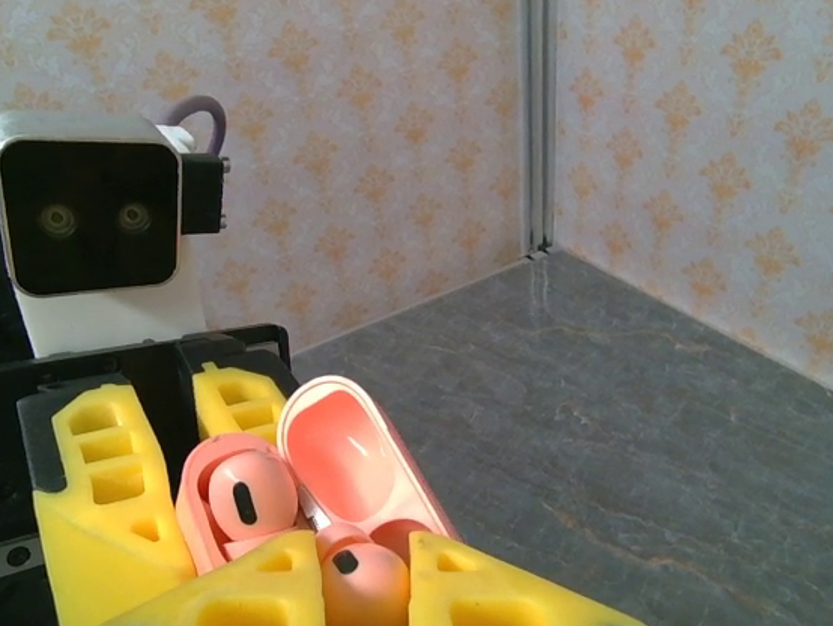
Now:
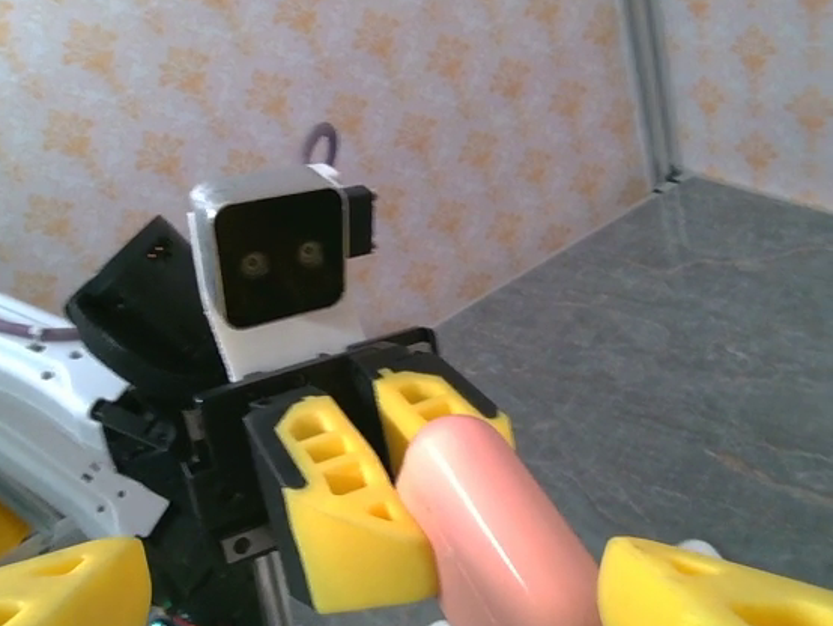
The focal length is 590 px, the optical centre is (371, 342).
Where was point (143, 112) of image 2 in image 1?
[22, 62]
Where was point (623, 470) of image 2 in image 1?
[468, 516]
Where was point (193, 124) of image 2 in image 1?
[79, 89]
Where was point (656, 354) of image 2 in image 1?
[511, 408]
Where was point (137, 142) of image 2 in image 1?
[8, 93]
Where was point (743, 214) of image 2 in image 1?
[599, 292]
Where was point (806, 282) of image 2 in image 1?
[643, 361]
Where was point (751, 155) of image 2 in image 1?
[611, 241]
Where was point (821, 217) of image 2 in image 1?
[660, 306]
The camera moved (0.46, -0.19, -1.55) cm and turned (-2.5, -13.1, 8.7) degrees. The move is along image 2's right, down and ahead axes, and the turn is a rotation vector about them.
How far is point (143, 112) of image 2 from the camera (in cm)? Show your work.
Same point in image 1: (22, 62)
Lens distortion: small
Without the rotation = (22, 62) rotated by (2.5, 13.1, -8.7) degrees = (145, 103)
Disparity in y = 103 - 112 = -9 px, too small to triangulate
Depth: about 64.5 cm
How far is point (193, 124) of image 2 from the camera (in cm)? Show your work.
Same point in image 1: (79, 89)
Lens distortion: small
Without the rotation = (79, 89) rotated by (2.5, 13.1, -8.7) degrees = (195, 116)
Disparity in y = 116 - 124 = -8 px, too small to triangulate
Depth: about 66.6 cm
